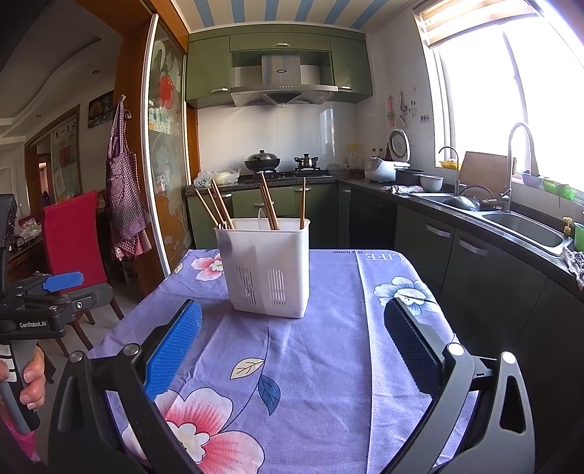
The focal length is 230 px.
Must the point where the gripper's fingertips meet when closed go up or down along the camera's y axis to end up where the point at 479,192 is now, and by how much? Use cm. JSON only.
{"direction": "up", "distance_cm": 28.7}

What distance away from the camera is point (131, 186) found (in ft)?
3.46

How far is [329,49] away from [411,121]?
1.05m

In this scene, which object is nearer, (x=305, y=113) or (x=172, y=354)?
(x=172, y=354)

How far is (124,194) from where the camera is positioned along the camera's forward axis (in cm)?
102.5

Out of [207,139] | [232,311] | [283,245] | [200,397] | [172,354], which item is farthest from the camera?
[207,139]

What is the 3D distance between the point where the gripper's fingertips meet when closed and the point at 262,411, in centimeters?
17.7

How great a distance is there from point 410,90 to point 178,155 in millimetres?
1951

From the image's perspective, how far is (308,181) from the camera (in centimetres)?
176.8

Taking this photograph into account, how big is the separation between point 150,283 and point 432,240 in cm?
165.8

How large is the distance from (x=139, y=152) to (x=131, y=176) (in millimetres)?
146

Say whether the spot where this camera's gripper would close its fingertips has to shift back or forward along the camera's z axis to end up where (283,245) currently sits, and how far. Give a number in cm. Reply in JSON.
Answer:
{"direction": "forward", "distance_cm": 18.6}

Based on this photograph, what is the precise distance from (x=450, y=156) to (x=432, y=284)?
1077 mm

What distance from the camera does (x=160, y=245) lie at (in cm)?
119.2

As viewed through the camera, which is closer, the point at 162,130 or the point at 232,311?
the point at 232,311

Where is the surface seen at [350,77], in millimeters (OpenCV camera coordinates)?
(565, -1526, 1644)

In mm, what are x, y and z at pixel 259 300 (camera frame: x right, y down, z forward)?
(-52, 100, 366)

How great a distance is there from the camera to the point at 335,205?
186.2 cm

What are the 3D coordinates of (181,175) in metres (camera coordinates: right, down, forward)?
(-0.899, -0.542, 1.648)

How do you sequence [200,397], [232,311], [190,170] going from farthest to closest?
1. [190,170]
2. [232,311]
3. [200,397]

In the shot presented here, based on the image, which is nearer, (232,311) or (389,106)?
(232,311)

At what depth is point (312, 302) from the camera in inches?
15.87

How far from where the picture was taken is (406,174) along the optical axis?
1.18 meters

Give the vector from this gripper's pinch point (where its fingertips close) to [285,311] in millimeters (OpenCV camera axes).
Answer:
(-8, 81, 233)

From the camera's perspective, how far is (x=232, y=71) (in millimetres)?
1608

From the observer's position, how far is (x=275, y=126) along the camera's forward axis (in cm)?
209.0

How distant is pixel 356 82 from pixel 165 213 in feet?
6.50
